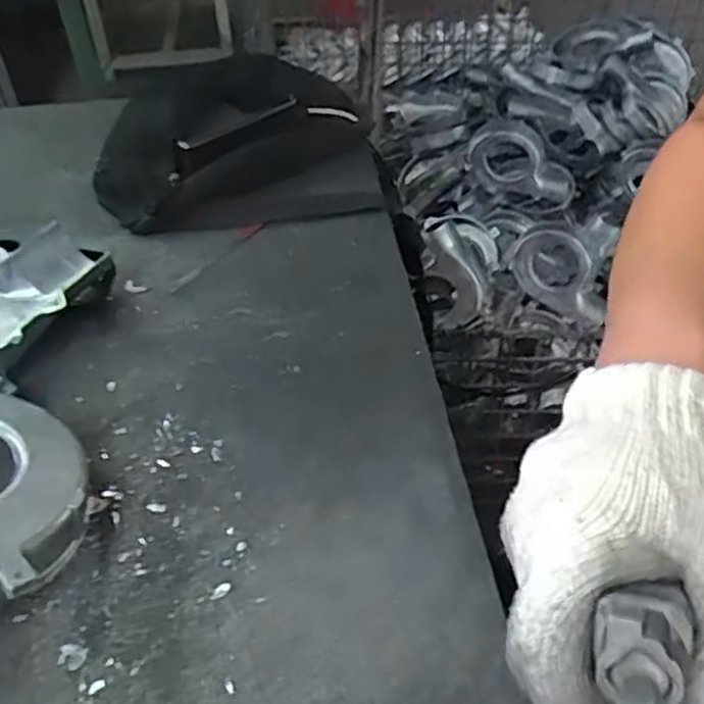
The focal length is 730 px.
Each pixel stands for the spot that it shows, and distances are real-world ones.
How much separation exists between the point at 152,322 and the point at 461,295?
71.7 centimetres

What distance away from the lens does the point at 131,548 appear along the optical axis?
409mm

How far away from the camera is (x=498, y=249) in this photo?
1238mm

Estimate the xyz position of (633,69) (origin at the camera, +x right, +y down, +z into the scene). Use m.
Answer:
(0.531, -0.533, 1.387)

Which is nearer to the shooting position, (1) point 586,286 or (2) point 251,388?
(2) point 251,388

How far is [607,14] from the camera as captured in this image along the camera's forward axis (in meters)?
1.476

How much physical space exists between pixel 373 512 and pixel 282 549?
0.187 feet

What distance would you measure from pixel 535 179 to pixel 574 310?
0.886 feet

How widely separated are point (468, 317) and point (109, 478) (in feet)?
2.545

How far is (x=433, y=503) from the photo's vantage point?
16.78 inches

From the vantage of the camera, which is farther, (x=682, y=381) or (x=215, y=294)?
(x=215, y=294)

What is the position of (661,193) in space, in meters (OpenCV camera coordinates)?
(0.163, -0.083, 0.386)

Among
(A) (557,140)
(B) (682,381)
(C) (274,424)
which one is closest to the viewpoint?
(B) (682,381)

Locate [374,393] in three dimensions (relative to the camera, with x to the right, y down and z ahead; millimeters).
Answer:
(16, 28, 499)

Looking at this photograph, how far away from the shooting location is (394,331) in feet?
1.765

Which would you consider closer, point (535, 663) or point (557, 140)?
point (535, 663)

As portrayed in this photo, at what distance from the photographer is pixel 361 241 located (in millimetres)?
616

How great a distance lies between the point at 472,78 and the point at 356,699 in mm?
1582

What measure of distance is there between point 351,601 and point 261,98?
553 millimetres

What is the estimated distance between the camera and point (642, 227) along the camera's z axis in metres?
0.384

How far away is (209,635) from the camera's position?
0.371m

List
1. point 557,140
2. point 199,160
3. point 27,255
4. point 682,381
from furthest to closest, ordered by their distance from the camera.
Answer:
point 557,140
point 199,160
point 27,255
point 682,381

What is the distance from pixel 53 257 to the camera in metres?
0.547
